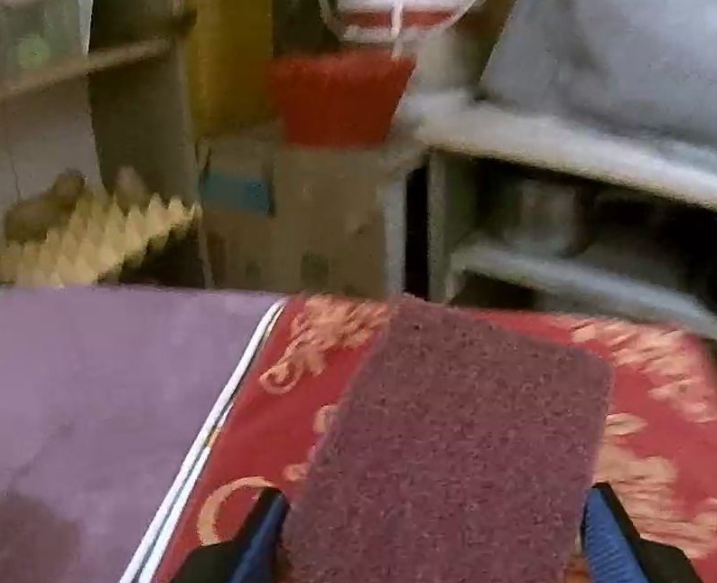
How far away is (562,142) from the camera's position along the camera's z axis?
0.70m

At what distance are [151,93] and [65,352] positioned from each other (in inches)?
20.57

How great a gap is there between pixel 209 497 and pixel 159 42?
0.67 m

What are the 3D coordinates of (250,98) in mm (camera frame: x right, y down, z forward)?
(-198, -345, 942)

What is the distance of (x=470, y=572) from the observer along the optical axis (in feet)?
0.32

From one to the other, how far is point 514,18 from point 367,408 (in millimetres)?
865

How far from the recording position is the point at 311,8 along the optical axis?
99.3 cm

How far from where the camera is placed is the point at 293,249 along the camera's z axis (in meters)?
0.80

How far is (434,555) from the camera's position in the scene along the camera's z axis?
102 millimetres

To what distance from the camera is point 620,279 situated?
772 millimetres

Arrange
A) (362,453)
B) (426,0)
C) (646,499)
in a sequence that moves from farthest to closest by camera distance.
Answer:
(426,0) → (646,499) → (362,453)

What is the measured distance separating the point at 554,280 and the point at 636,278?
132 millimetres

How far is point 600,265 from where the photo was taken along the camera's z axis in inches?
31.81

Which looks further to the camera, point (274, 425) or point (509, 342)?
point (274, 425)

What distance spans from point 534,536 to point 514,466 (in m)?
0.02

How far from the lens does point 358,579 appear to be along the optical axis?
0.10 metres

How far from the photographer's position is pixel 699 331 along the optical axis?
67.1cm

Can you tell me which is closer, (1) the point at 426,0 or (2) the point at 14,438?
(2) the point at 14,438

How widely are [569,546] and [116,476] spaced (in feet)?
0.97

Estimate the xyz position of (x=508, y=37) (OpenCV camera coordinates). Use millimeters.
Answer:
(234, -425, 830)

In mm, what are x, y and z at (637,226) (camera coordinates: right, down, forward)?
(495, -126, 905)

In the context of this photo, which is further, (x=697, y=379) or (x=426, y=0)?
(x=426, y=0)

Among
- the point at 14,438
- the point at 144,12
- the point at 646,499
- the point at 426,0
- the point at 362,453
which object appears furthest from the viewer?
the point at 426,0
